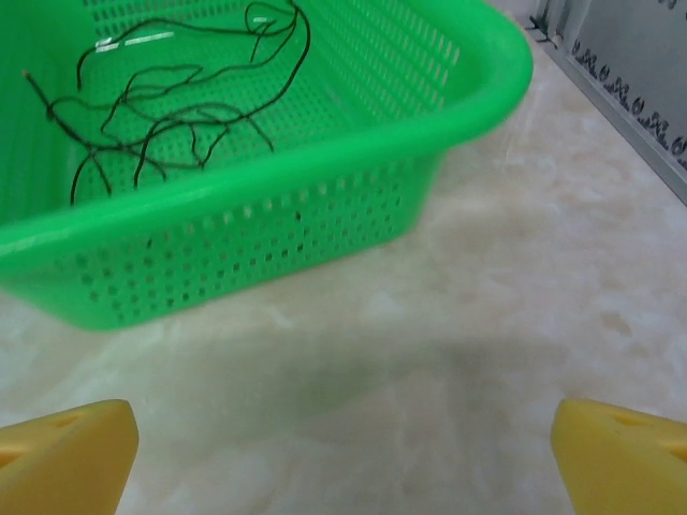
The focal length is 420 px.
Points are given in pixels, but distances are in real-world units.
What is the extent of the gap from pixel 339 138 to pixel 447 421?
0.119m

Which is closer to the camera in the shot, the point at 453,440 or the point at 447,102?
the point at 453,440

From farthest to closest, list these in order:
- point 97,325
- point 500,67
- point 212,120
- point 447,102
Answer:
point 212,120
point 447,102
point 97,325
point 500,67

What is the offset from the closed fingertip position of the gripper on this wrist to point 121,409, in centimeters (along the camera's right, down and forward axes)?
(-4.8, -0.4, -0.4)

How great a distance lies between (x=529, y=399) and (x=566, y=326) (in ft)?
0.143

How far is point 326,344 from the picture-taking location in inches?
7.68

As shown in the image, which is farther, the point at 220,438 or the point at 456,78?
the point at 456,78

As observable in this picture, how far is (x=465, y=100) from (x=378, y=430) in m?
0.130

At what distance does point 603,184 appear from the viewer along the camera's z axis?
25.9 centimetres

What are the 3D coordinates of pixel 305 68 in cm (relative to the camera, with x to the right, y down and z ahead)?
(-3.2, -16.0, 34.6)

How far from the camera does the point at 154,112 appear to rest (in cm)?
31.3

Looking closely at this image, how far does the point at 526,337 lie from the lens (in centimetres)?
19.4

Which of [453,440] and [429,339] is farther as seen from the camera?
[429,339]

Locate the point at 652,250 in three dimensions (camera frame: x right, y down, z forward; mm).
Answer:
(166, -6, 225)

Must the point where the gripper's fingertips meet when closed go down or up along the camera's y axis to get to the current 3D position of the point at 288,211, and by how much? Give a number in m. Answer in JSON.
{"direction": "up", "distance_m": 0.055}

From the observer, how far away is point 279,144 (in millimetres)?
285

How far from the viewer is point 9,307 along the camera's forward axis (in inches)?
8.37

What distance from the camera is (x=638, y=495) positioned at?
0.226 ft

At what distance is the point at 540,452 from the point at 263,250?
13.8 centimetres

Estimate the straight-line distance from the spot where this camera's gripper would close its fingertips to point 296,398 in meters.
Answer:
0.091

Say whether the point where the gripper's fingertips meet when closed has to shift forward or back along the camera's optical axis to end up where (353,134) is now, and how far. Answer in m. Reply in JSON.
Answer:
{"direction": "forward", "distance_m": 0.040}

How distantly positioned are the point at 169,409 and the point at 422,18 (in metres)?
0.224

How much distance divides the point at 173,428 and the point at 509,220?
20.1cm

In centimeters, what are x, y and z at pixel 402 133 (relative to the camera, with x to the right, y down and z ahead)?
(1.9, -4.1, 13.4)

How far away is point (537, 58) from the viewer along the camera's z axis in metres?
0.362

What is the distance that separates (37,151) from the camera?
0.251 metres

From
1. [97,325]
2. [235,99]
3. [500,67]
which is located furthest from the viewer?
[235,99]
